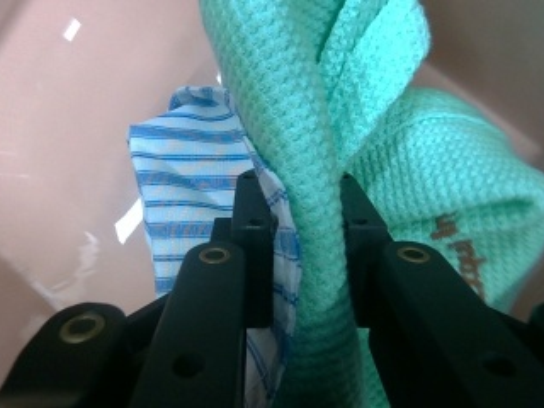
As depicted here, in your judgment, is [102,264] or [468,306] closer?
[468,306]

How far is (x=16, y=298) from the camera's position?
0.534ft

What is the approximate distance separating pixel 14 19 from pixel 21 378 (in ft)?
0.582

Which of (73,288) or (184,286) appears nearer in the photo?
(184,286)

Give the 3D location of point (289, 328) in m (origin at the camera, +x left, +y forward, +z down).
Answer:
(-0.004, 0.082, 0.028)

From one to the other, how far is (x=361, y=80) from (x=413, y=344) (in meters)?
0.069

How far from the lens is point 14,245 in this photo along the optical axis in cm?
17.1

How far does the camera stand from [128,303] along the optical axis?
0.165m

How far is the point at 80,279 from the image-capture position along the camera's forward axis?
0.550 feet

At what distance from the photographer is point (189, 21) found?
0.501 ft

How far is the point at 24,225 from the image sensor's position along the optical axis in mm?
170

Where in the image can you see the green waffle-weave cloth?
(381, 128)

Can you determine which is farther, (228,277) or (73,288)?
(73,288)

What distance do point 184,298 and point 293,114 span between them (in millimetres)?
45

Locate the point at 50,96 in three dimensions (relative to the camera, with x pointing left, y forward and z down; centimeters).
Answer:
(10.0, 16.4, -4.9)

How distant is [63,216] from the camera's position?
167mm

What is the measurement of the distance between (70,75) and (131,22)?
3.7cm

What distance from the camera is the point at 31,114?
0.545 ft
